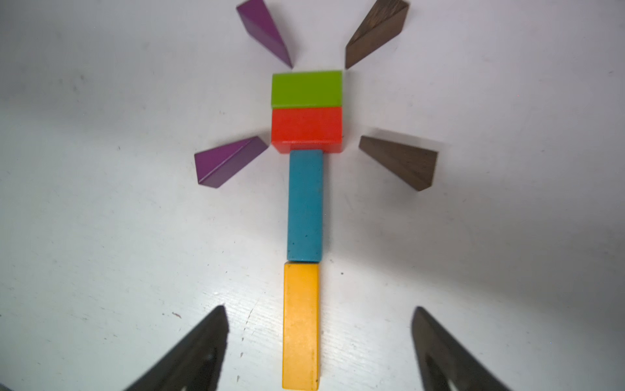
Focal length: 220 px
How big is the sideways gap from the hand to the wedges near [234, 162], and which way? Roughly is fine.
Looks like 7 cm to the left.

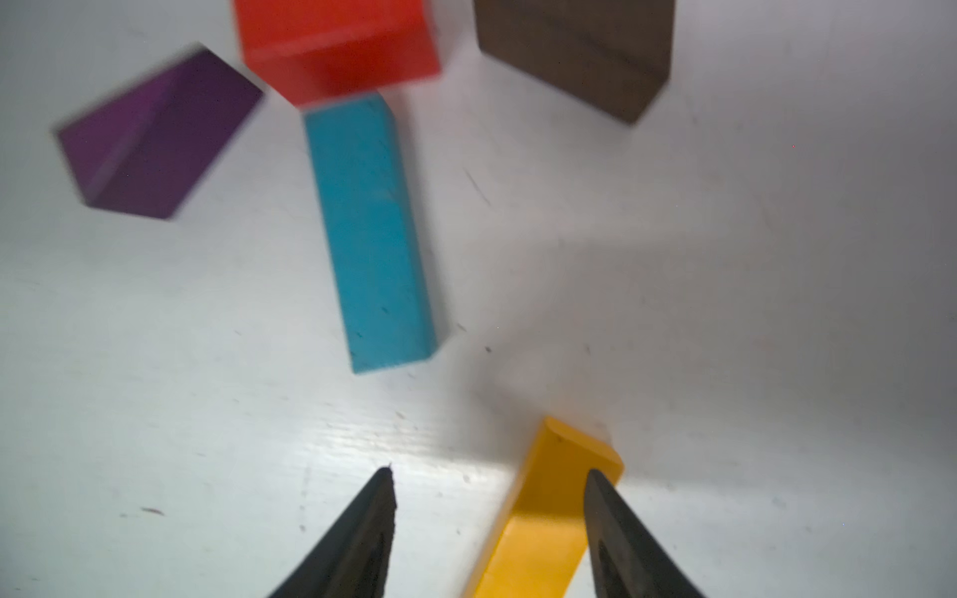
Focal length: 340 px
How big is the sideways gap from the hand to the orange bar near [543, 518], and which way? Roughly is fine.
Looks like 2 cm to the right.

